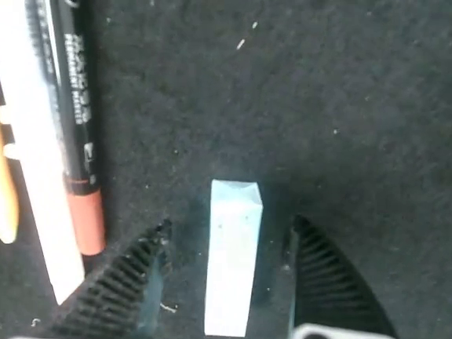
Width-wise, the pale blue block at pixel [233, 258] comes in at 1.6 cm.
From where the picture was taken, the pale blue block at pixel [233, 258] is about 12.2 cm away.
